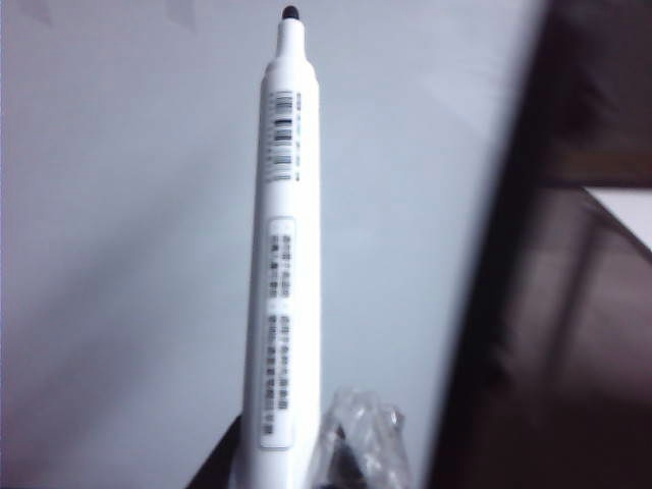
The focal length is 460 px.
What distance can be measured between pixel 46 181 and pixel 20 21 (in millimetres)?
106

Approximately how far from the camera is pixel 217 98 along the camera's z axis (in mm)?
314

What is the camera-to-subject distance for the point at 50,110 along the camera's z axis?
31.6 cm

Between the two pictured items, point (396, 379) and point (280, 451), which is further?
point (396, 379)

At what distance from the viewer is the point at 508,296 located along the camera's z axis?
1.216 feet

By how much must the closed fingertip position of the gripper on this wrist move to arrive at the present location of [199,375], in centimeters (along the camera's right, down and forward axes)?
(-11.0, 8.2, 32.2)

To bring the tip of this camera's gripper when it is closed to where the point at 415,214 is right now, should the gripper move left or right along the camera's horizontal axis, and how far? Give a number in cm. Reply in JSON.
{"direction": "right", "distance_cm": 7.2}

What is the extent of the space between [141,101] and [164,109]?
0.053 ft

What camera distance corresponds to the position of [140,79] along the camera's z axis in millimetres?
310

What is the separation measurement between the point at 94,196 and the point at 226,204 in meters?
0.10

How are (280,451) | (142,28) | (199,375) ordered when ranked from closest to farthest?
1. (280,451)
2. (142,28)
3. (199,375)

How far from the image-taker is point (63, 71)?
12.10 inches

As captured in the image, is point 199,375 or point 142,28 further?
point 199,375

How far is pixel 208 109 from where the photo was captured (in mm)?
316

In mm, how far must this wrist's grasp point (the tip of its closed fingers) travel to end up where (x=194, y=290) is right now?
304

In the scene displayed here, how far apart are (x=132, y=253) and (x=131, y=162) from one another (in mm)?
75

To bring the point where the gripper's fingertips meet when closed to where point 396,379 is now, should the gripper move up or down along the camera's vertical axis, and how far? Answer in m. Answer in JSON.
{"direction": "down", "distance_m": 0.086}

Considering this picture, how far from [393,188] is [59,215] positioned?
0.25 metres

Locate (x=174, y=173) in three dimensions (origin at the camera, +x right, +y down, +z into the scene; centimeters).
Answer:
(-11.3, -5.0, 33.4)

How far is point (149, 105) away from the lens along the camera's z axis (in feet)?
1.03

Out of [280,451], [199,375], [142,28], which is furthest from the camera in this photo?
[199,375]

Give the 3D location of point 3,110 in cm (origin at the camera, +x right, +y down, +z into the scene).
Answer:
(-22.2, -9.0, 31.3)

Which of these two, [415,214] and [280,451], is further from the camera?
[415,214]

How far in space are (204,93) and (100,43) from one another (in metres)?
0.07

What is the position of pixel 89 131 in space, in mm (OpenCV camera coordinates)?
(-167, -76, 320)

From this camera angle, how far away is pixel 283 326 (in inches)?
3.63

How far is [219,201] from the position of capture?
1.132 feet
